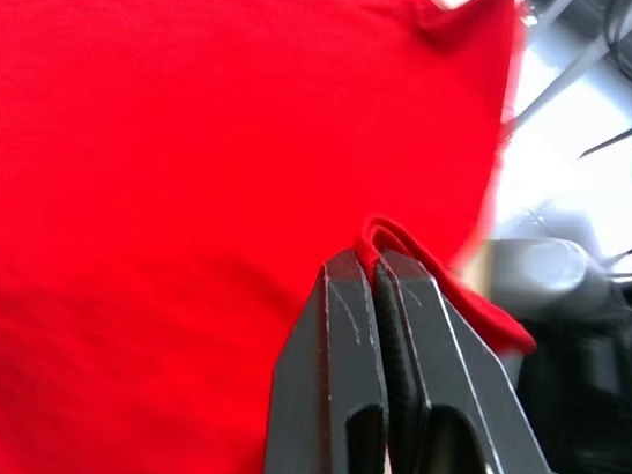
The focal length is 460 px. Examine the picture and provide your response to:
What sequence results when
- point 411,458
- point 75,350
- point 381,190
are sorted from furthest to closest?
point 381,190 > point 75,350 > point 411,458

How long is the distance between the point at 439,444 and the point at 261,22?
25.5 centimetres

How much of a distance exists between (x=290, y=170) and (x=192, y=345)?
9.3cm

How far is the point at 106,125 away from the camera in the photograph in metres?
0.198

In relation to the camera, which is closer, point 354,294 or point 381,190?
point 354,294

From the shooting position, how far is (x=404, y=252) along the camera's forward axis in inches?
3.91

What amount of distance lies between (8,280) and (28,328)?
19 mm

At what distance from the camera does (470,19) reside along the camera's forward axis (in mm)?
284

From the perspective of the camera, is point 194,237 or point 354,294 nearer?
point 354,294

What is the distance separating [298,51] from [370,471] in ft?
0.791

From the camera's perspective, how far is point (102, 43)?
22.0cm

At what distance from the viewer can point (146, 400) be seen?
0.144 meters

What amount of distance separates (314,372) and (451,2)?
1.240ft

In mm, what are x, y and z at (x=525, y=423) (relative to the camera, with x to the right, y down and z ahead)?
(26, 24, 57)

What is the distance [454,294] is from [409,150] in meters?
0.156

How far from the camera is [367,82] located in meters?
0.261

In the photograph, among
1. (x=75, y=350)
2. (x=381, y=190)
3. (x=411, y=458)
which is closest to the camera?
(x=411, y=458)

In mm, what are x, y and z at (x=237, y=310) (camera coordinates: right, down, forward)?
(-29, 27, 167)

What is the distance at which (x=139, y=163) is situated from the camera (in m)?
0.192

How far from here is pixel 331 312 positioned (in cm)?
7.0

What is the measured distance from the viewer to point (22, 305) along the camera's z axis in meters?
0.148

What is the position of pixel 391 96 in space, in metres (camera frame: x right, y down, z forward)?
(0.043, -0.081, 0.261)

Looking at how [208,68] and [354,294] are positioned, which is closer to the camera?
[354,294]
